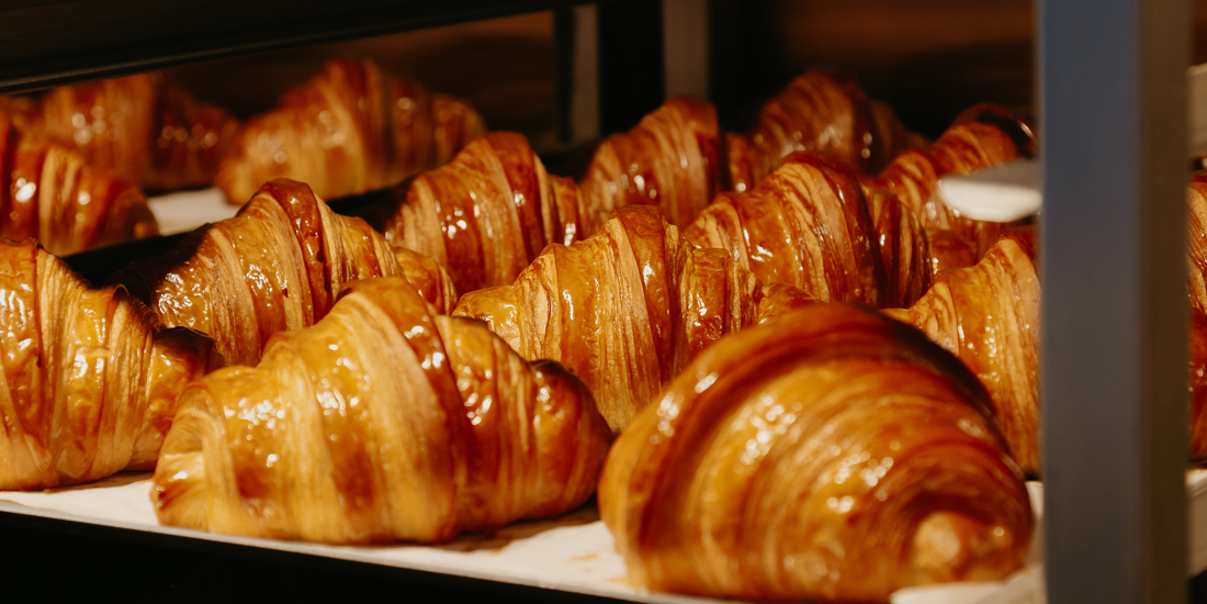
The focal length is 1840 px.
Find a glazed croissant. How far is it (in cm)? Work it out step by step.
Location: (379, 431)
Edge pixels: (166, 448), (596, 415)
Apparent size = √((596 − 166)² + (448 − 415)²) = 431 px
Physical size ≈ 14.0 cm
Depth = focal length × physical size / apparent size = 1840 × 14.0 / 431 = 59.8 cm
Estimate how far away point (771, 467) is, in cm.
54.1
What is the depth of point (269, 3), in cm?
68.3
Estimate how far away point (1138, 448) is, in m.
0.492
